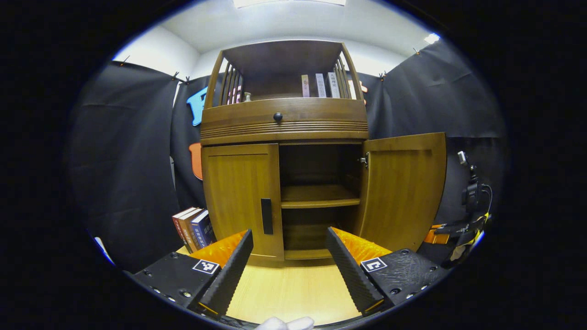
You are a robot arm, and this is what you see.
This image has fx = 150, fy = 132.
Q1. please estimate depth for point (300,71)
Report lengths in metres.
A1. 0.663 metres

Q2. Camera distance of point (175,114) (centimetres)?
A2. 79.3 centimetres

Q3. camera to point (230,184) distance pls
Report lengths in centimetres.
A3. 43.4 centimetres

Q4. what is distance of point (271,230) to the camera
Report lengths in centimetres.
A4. 41.7 centimetres

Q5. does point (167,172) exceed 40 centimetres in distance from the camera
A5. yep

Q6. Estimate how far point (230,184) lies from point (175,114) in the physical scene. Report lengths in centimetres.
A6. 94.2 centimetres

